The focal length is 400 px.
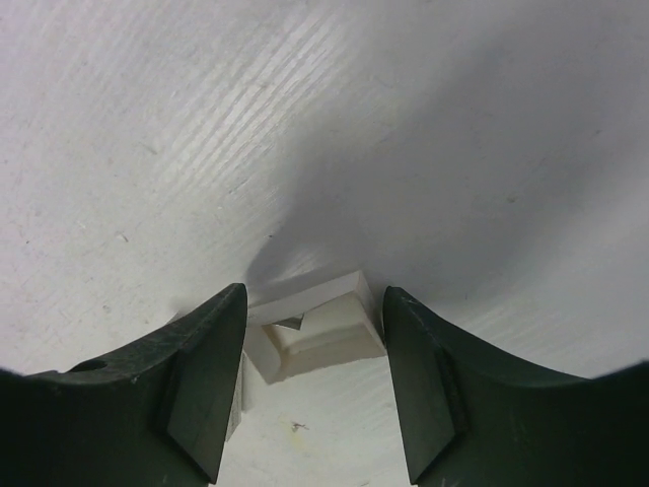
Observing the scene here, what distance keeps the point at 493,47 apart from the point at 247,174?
0.084 m

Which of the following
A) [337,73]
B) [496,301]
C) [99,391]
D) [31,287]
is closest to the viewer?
[99,391]

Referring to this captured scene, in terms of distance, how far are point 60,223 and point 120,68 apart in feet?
0.221

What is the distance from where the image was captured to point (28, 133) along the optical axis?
5.47 inches

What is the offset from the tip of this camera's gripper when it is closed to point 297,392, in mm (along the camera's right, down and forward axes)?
(-8, 48, 28)

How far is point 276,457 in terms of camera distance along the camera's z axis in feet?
0.653

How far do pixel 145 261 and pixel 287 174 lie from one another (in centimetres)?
6.9

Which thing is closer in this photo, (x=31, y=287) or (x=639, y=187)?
(x=639, y=187)

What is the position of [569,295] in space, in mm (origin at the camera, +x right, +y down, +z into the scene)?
(88, 19, 141)

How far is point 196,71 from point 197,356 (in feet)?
0.284

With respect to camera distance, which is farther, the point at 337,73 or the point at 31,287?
the point at 31,287

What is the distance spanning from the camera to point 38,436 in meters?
0.044

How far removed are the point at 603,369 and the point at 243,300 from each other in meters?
0.141

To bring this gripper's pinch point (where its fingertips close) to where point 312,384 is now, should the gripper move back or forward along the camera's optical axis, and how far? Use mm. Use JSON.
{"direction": "forward", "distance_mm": 25}

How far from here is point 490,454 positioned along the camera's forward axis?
6.3 centimetres

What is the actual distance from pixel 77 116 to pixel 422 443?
146 millimetres

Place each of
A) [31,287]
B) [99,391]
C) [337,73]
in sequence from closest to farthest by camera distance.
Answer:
[99,391] < [337,73] < [31,287]

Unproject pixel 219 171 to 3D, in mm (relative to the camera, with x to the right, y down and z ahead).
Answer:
(-35, -24, 137)

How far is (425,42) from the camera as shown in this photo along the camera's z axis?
112 millimetres

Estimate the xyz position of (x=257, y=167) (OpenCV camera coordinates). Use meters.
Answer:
(-0.022, -0.025, 0.134)

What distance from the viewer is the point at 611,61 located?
4.28 inches

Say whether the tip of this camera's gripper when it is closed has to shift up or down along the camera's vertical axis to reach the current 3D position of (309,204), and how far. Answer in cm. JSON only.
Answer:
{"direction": "up", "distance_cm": 3.2}

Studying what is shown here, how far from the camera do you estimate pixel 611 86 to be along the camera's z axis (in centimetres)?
11.1

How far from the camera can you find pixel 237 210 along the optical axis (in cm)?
14.2

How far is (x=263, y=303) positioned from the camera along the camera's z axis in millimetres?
159

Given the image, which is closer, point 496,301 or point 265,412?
point 496,301

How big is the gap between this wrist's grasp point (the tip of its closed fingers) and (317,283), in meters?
0.004
